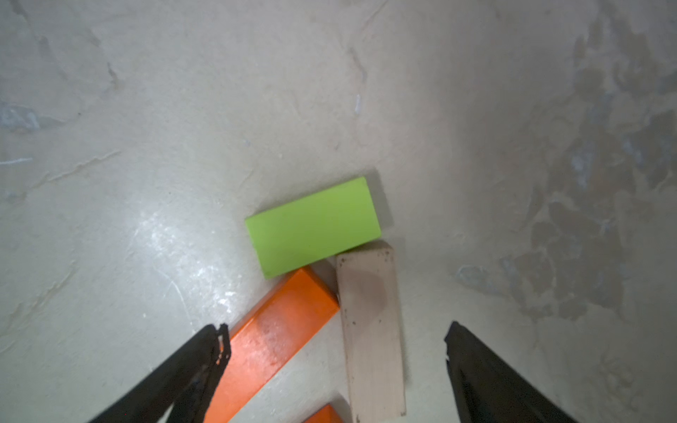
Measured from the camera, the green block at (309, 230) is 115 millimeters away.
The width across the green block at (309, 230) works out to 29 millimeters.
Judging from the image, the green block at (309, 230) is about 60 millimeters long.
